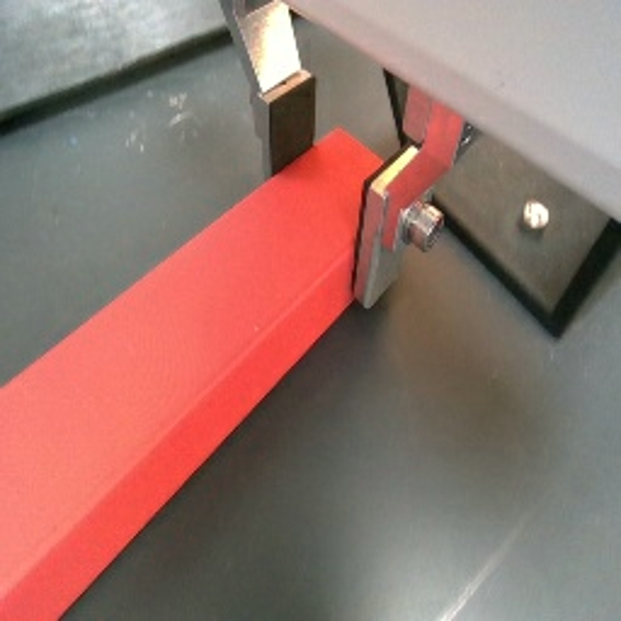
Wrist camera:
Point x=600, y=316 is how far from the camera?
I'd estimate 145 millimeters.
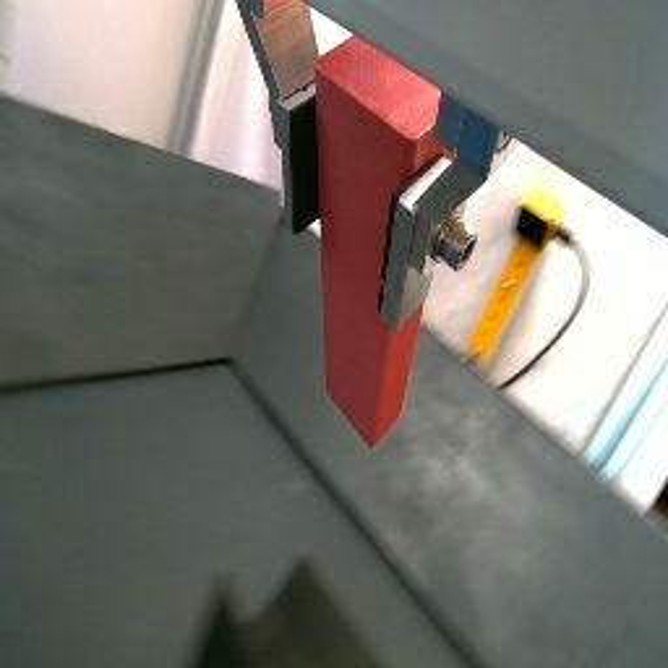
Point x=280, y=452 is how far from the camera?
I'd estimate 482 millimeters.
